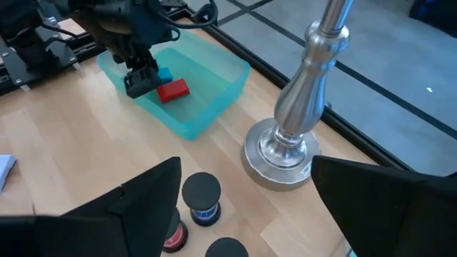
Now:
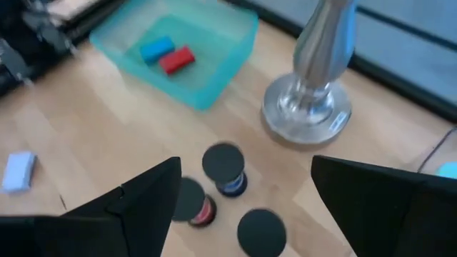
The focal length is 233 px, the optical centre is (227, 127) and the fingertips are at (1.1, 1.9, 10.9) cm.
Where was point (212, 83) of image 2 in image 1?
[202, 117]
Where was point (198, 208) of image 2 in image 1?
[172, 231]
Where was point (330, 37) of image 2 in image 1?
[306, 97]
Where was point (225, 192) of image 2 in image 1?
[198, 220]
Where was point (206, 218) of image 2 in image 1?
[176, 243]
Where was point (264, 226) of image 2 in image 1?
[231, 253]
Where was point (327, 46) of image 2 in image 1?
[303, 103]
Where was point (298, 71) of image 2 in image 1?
[278, 118]
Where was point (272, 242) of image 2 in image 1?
out of view
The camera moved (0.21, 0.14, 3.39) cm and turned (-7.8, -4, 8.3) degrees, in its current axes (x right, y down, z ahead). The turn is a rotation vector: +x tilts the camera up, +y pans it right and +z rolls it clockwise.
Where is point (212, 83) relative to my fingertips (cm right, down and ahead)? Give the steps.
Match in image 1: (202, 117)
Lens distortion: small
With the camera's turn undone = (202, 117) rotated by (7.8, 4, -8.3) degrees = (215, 88)
Shift in y = 88 − 83 = 5 px, too small to triangulate
Estimated depth ≈ 36.1 cm
Right of the camera = (x − centre x) × depth / focal length = (212 − 227) × 36.1 / 233 = -2.3 cm
Down from the camera = (y − centre y) × depth / focal length = (83 − 127) × 36.1 / 233 = -6.8 cm
Offset = (right, down, depth) − fingertips = (-2.3, -6.8, 36.1) − (1.1, 1.9, 10.9) = (-3.4, -8.7, 25.2) cm
Between the fingers? no
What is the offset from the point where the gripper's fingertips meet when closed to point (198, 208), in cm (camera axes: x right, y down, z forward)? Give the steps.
Match in image 1: (172, 231)
Lens distortion: small
With the camera's turn undone = (172, 231) rotated by (7.8, 4, -8.3) degrees = (204, 199)
Shift in y = 199 − 208 = -9 px, too small to triangulate
Estimated depth ≈ 23.2 cm
Right of the camera = (x − centre x) × depth / focal length = (198 − 227) × 23.2 / 233 = -2.9 cm
Down from the camera = (y − centre y) × depth / focal length = (208 − 127) × 23.2 / 233 = 8.1 cm
Offset = (right, down, depth) − fingertips = (-2.9, 8.1, 23.2) − (1.1, 1.9, 10.9) = (-4.0, 6.2, 12.3) cm
Between the fingers? no
